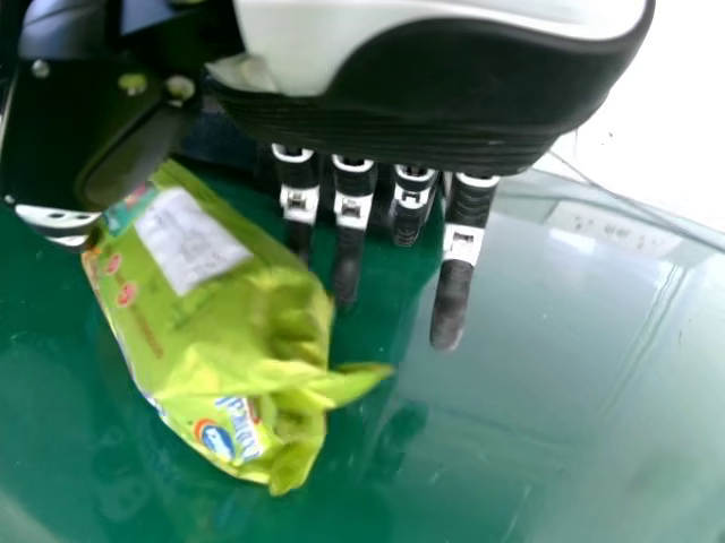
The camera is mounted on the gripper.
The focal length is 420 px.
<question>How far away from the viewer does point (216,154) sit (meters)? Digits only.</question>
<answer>0.231</answer>
